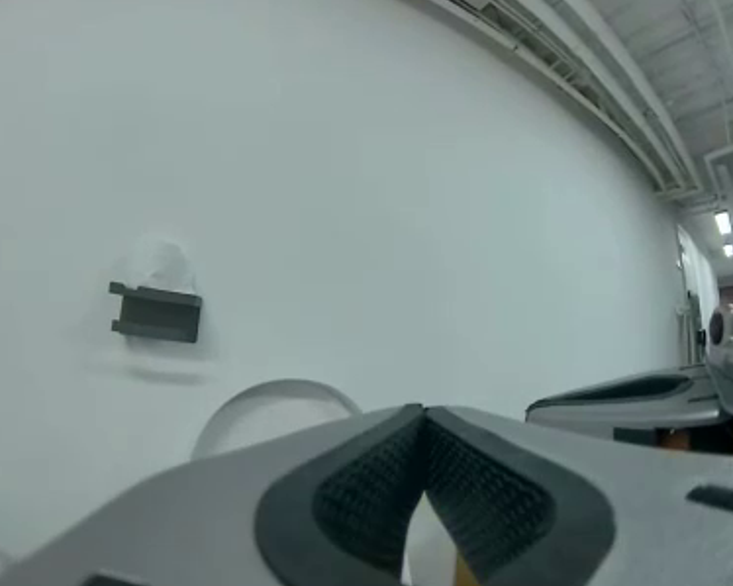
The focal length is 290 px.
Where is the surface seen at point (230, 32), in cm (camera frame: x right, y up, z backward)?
(-43.1, 73.4, -65.9)

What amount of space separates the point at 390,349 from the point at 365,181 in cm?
48.8

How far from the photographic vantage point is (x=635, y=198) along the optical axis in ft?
5.915

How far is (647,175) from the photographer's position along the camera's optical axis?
2079mm

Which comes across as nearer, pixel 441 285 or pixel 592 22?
pixel 441 285

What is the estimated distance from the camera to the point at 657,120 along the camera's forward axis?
1574 millimetres

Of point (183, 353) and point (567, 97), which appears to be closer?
point (183, 353)

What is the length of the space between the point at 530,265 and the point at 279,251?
96.2cm

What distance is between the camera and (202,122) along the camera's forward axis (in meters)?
0.649

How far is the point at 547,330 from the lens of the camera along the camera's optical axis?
1120mm

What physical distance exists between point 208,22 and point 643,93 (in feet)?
9.497

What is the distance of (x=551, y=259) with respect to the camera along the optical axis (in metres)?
1.165

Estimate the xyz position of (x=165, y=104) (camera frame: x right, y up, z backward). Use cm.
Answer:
(-52.5, 45.2, -61.0)

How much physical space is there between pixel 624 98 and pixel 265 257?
8.980ft

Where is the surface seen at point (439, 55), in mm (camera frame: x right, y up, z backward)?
(267, 974, -968)

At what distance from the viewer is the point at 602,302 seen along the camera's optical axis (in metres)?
1.357

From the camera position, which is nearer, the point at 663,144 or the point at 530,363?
the point at 530,363

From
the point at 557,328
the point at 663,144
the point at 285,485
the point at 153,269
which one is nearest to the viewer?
the point at 285,485

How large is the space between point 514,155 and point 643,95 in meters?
1.854

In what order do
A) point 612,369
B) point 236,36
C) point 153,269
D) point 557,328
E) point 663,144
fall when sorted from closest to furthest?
1. point 153,269
2. point 236,36
3. point 557,328
4. point 612,369
5. point 663,144

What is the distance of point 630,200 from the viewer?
5.658 feet

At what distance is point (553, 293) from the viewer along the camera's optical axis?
115.4 cm

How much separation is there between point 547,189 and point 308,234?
3.823ft
